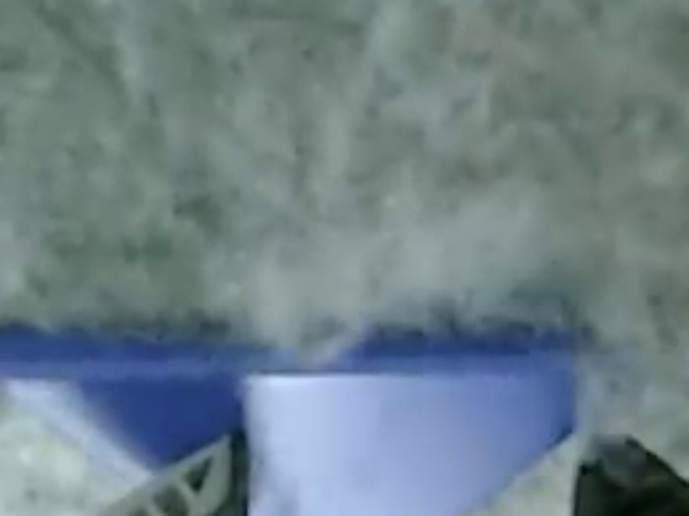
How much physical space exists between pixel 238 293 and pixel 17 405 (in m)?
0.026

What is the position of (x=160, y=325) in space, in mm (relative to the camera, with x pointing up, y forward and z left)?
(-7, 120, 18)

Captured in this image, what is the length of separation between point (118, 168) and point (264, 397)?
27mm

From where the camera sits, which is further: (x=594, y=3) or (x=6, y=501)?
(x=6, y=501)

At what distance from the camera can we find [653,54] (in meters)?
0.109

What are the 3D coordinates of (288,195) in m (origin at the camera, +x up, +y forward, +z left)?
(0.006, 0.114, 0.005)

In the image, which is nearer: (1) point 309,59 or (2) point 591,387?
(1) point 309,59

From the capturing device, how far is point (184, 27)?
10.5 cm

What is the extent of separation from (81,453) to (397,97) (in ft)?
0.167

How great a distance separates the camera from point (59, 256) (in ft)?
0.379

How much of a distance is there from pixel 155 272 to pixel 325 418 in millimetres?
22

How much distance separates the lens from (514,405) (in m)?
0.121

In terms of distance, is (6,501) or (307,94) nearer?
(307,94)

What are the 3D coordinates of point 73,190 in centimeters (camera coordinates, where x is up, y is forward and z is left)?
(0.6, 11.2, 2.5)

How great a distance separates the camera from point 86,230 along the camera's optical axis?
11.4 centimetres

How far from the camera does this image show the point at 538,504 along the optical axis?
13.3 cm

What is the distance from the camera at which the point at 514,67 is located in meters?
0.108

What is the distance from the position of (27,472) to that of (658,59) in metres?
0.076

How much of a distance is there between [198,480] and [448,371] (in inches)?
1.05

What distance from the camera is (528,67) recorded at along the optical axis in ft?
0.356

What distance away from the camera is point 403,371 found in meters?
0.119
